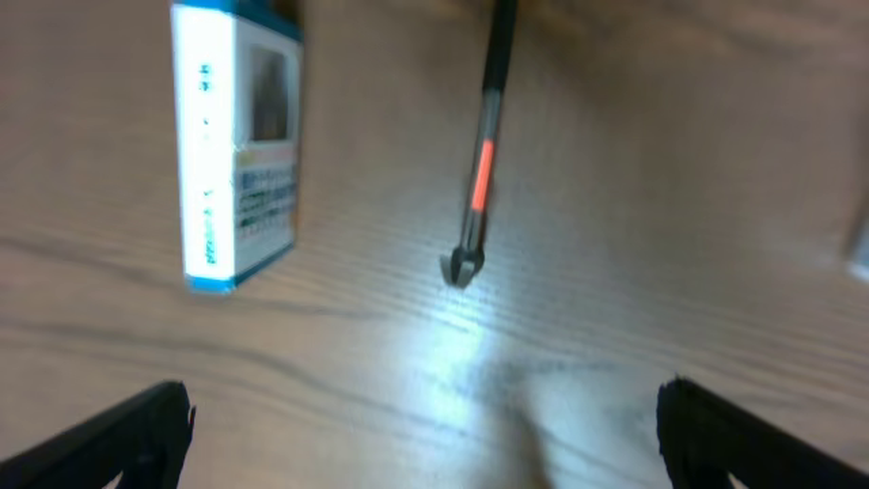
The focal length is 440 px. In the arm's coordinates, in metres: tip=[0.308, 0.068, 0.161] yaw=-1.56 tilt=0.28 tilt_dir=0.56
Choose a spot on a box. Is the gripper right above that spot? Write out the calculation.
Box: pixel (236, 42)
Going straight down, the gripper lands at: (475, 251)
Error right in the image ≈ -0.101 m
Error up in the image ≈ 0.095 m
Image right, in the arm's axes = (cos(yaw), sin(yaw)) = (cos(-1.56), sin(-1.56)) = (0.011, -1.000)
Image up, in the arm's axes = (-sin(yaw), cos(yaw)) = (1.000, 0.011)
Move = error right · image right + error up · image up = -0.101 · (0.011, -1.000) + 0.095 · (1.000, 0.011) = (0.094, 0.102) m
Goal = tip + move = (0.308, 0.068) + (0.094, 0.102) = (0.402, 0.170) m
Distance to move = √(0.094² + 0.102²) = 0.139 m
Lined up (within 0.02 m)? 0.139 ≥ 0.02, so no
